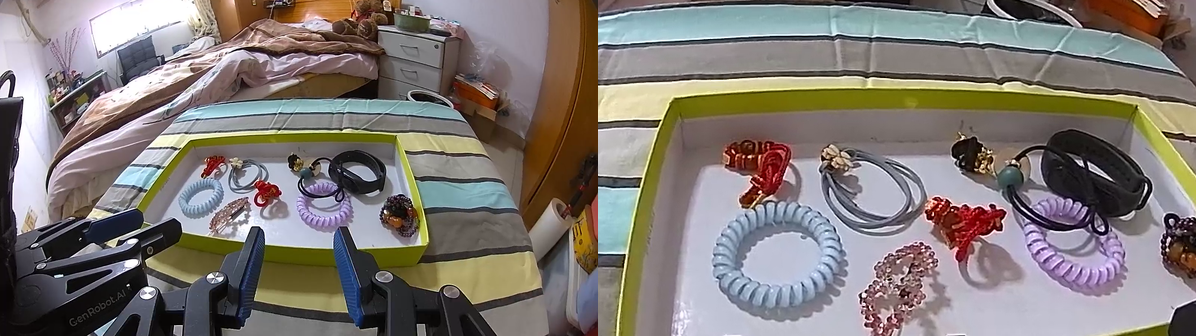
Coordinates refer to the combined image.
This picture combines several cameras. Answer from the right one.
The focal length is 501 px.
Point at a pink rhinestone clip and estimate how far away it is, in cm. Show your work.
Location: (903, 285)
Endpoints: (866, 286), (915, 311)
Size in the image = sqrt((915 - 866)**2 + (311 - 286)**2) = 55 px
Physical size ~ 2.2 cm
Depth = focal length * physical size / size in the image = 501 * 2.2 / 55 = 20.0 cm
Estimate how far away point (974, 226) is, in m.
0.21
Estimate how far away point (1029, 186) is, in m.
0.26
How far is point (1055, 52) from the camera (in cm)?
37.7
